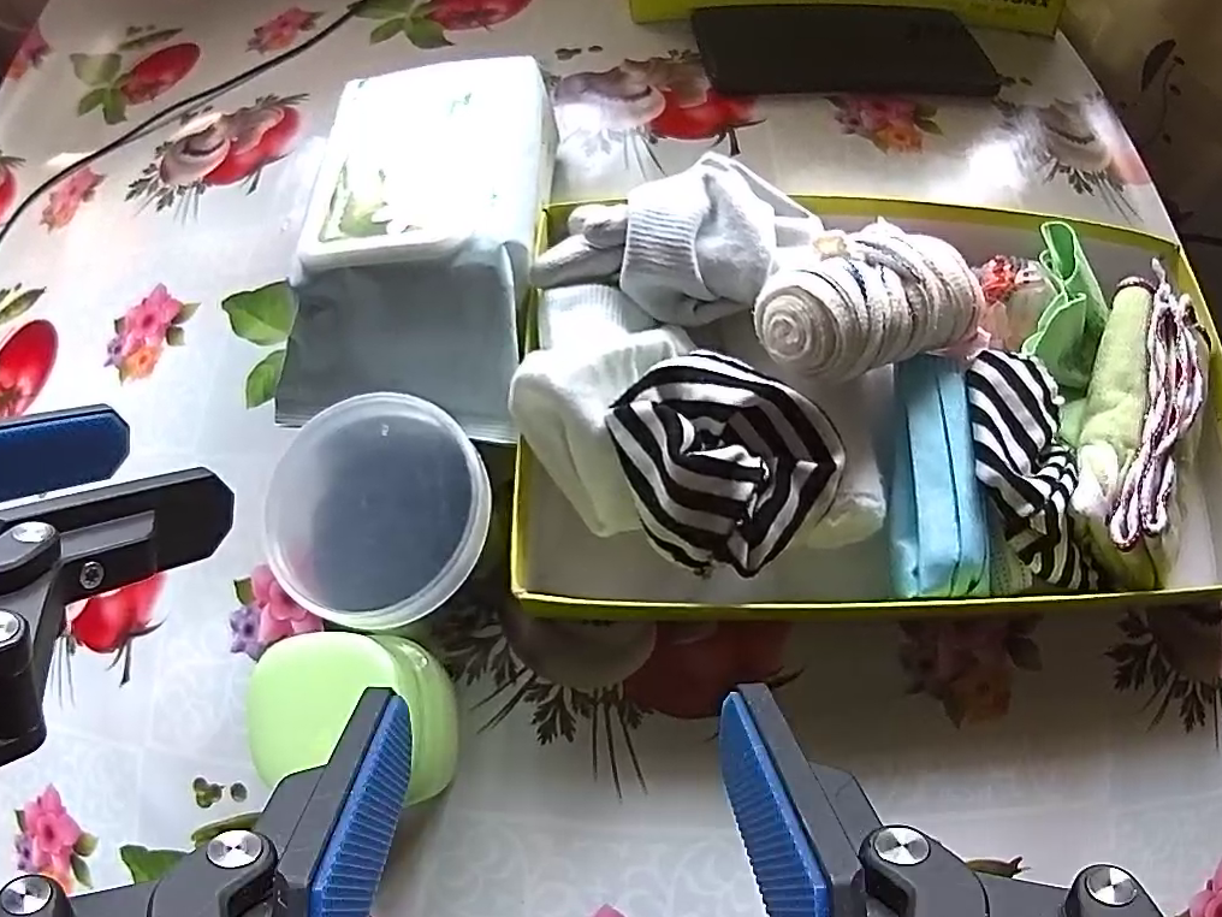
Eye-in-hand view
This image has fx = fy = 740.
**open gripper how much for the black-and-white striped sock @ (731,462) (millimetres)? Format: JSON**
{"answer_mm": 65}

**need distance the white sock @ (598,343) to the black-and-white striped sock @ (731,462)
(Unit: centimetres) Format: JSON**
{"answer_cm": 5.8}

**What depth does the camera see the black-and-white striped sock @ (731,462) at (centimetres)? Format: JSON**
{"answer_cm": 19.8}

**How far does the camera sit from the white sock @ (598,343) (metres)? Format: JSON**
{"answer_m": 0.224}

